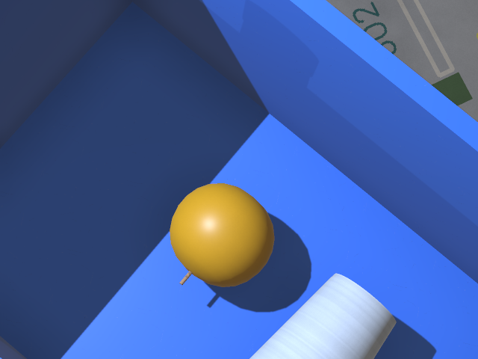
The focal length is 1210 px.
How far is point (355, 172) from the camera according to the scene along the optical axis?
2.680ft

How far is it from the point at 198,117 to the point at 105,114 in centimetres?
6.4

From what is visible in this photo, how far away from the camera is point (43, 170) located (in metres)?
0.829

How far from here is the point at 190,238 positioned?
2.512 feet

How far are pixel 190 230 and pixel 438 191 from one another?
0.158m

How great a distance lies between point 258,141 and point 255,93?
0.036 metres

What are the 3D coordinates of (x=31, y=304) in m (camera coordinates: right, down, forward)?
(-0.139, 0.084, 0.811)

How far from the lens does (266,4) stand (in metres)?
0.667

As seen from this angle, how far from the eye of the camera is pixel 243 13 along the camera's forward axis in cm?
70.6

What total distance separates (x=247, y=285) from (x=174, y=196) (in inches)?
3.12

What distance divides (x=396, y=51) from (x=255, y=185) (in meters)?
0.142

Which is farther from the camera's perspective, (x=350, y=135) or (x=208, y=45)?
(x=208, y=45)

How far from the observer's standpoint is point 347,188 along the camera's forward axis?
84.0 centimetres

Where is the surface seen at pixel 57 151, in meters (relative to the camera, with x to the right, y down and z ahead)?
(-0.125, -0.019, 0.833)

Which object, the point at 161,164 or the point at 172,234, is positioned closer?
the point at 172,234

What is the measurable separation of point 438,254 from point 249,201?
0.149m

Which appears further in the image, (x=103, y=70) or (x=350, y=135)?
(x=103, y=70)

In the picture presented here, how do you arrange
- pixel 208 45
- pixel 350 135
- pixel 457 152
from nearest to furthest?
pixel 457 152 → pixel 350 135 → pixel 208 45

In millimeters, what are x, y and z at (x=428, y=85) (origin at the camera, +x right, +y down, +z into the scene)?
(99, -49, 631)

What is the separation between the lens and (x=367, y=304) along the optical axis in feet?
2.502

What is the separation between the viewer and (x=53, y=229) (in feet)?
2.697

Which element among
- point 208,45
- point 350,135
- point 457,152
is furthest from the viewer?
point 208,45

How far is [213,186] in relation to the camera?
0.782 metres
